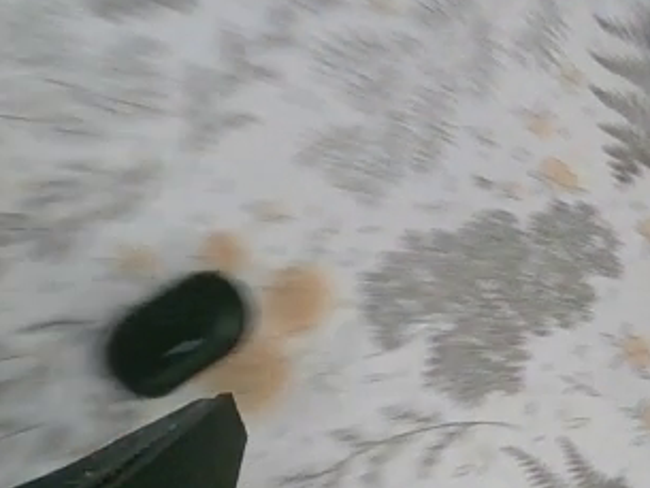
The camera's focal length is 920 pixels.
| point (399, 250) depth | 438 mm |
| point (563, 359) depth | 432 mm |
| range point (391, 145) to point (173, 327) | 132 mm |
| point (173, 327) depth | 406 mm |
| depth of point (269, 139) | 446 mm |
